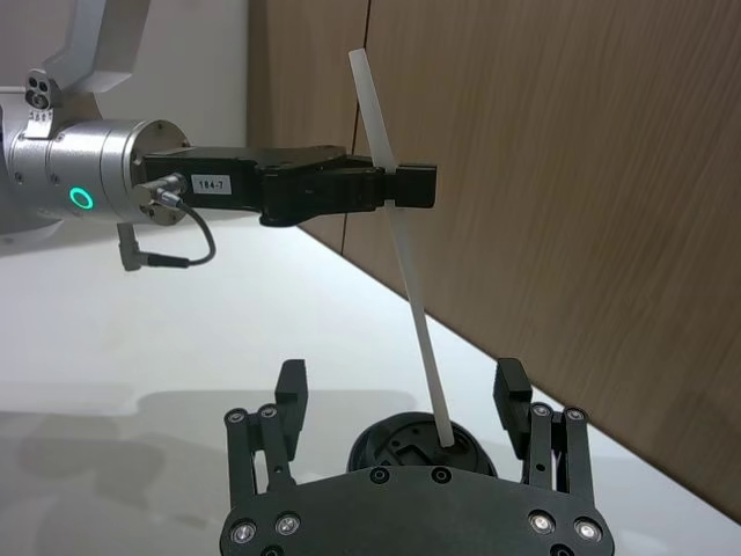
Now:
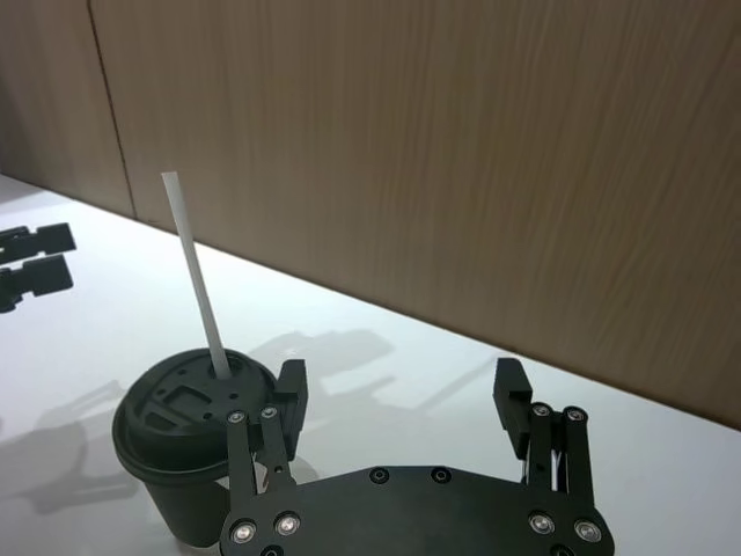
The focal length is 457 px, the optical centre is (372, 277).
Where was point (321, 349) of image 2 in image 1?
[493, 429]
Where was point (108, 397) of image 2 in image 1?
hidden
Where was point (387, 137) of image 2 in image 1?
[617, 236]
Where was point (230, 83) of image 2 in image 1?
[462, 156]
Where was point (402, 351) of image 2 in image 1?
hidden
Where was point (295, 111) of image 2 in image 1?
[521, 192]
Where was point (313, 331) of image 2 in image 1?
[486, 408]
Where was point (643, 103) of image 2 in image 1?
out of view
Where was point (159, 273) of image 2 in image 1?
[349, 310]
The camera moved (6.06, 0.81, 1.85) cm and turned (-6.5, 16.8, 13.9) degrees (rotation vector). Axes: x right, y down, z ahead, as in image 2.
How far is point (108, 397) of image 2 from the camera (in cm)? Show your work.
Match in image 1: hidden, so can't triangulate
Depth ≈ 38.1 cm
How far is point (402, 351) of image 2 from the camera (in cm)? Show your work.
Match in image 1: hidden, so can't triangulate
Depth ≈ 45.8 cm
